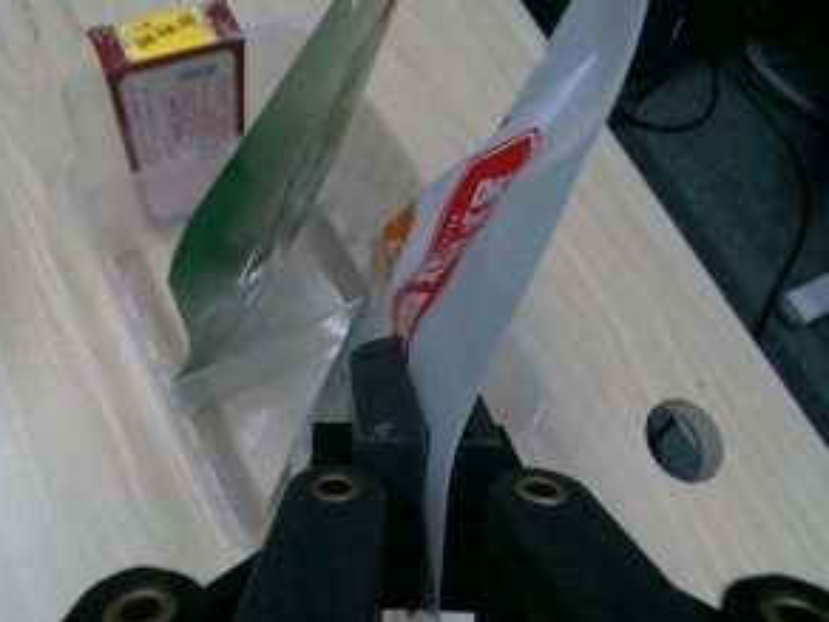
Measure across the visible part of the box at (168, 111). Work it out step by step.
Actual size ≈ 5.6 cm
Opposite edges: (120, 126), (242, 88)
Apparent size = √((242 − 120)² + (126 − 88)²) = 128 px
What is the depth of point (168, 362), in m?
0.327
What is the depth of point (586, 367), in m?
0.365
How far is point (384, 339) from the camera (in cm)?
11.4
